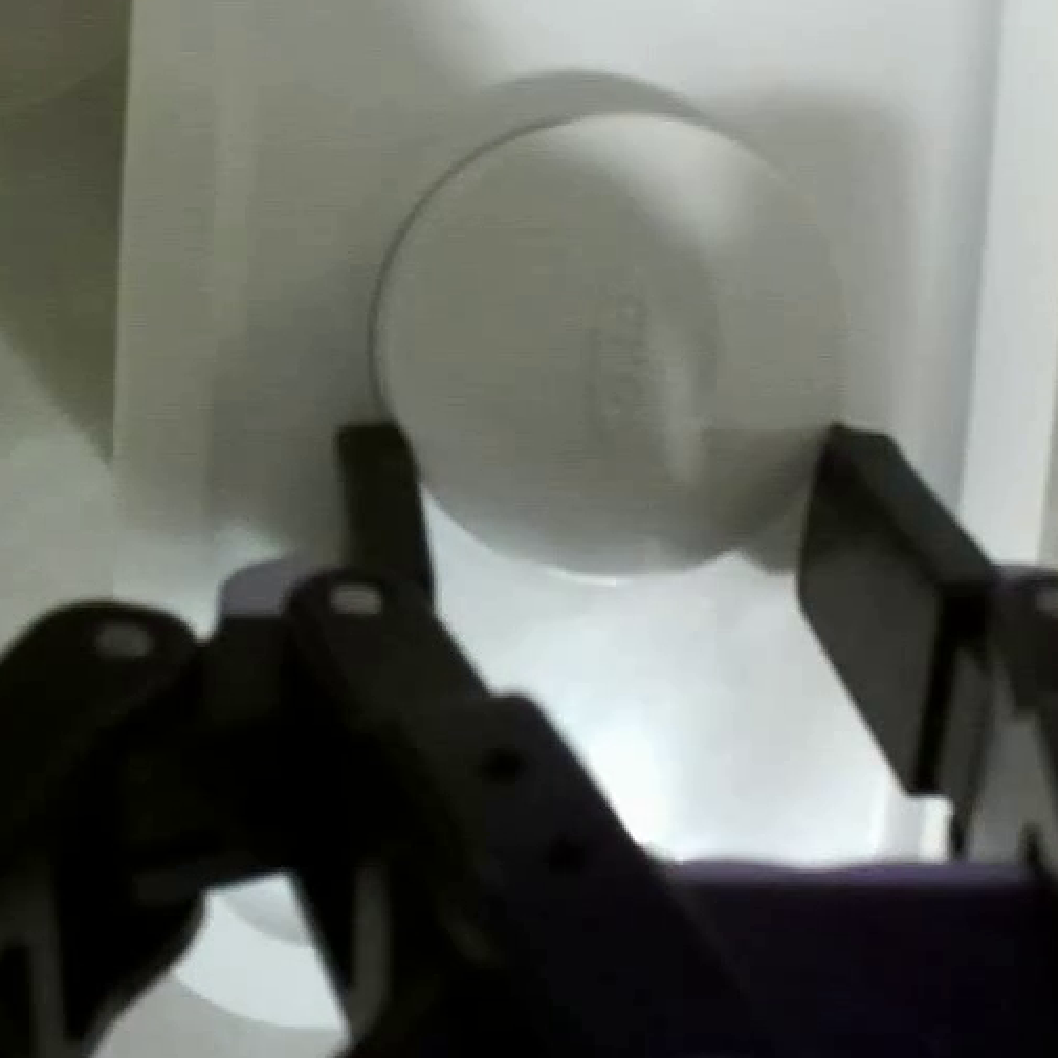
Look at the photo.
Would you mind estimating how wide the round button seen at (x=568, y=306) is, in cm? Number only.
4.8
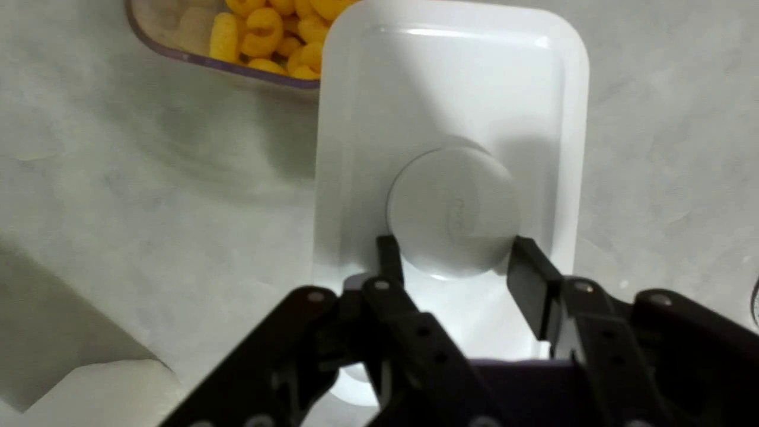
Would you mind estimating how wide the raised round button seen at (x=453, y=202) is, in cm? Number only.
5.3
